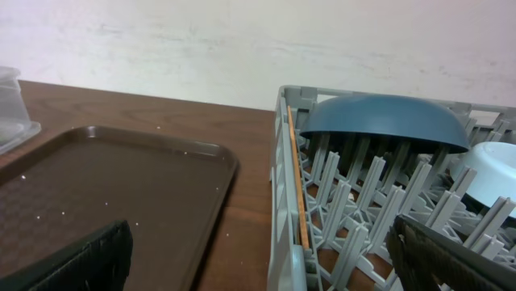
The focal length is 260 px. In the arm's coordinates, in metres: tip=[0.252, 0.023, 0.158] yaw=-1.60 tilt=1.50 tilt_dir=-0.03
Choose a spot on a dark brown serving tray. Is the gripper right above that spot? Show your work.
Dark brown serving tray: at (105, 175)
Where the gripper would land: below the image
Gap right in the image ≈ -0.208 m
Gap up in the image ≈ 0.235 m
Image right, in the arm's axes = (cos(yaw), sin(yaw)) = (cos(-1.60), sin(-1.60)) = (-0.029, -1.000)
Image up, in the arm's axes = (-sin(yaw), cos(yaw)) = (1.000, -0.029)
Move = gap right · image right + gap up · image up = -0.208 · (-0.029, -1.000) + 0.235 · (1.000, -0.029) = (0.241, 0.201) m
Goal = tip + move = (0.252, 0.023) + (0.241, 0.201) = (0.493, 0.224) m
Distance to move = √(0.241² + 0.201²) = 0.314 m
Lined up (within 0.02 m)? 0.314 ≥ 0.02, so no
